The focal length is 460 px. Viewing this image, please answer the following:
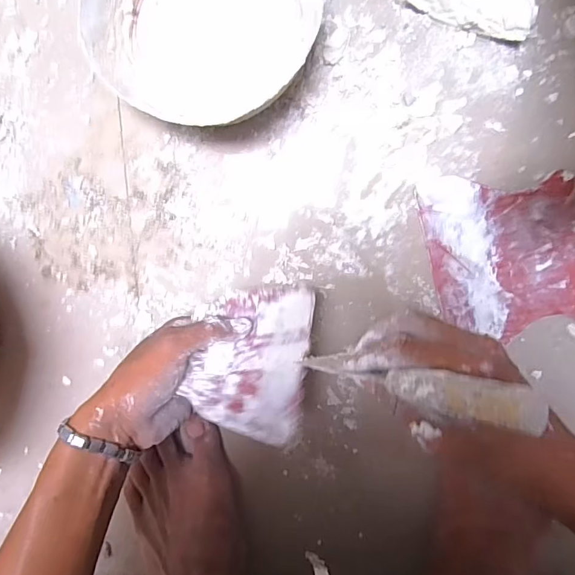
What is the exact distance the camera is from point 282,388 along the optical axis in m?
0.348

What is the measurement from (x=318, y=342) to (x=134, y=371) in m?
0.176

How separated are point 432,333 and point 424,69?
9.84 inches

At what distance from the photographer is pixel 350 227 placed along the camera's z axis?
426mm

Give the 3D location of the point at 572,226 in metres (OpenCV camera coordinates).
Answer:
(0.251, -0.055, 0.420)

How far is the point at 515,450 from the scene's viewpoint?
27.7cm

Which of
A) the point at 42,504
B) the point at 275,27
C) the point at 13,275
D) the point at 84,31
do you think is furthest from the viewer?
the point at 13,275

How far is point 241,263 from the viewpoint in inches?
17.09

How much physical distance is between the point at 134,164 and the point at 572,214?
40.0 cm

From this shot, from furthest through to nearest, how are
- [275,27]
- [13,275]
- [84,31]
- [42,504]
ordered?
[13,275]
[275,27]
[84,31]
[42,504]

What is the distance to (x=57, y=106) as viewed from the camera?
419mm

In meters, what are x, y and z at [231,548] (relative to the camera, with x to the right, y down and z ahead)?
(-0.052, 0.232, 0.426)

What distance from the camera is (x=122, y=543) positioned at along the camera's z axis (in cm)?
49.1

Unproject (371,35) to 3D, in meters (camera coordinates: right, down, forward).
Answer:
(0.075, -0.228, 0.402)

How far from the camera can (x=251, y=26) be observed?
401 mm

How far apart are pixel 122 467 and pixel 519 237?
0.382 meters

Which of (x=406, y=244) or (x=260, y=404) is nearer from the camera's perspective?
(x=260, y=404)

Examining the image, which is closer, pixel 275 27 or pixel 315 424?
pixel 275 27

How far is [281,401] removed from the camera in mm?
344

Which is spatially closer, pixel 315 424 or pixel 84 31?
pixel 84 31

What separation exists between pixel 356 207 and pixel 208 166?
144 mm

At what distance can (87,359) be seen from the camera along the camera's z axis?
452mm

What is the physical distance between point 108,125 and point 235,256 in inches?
6.96
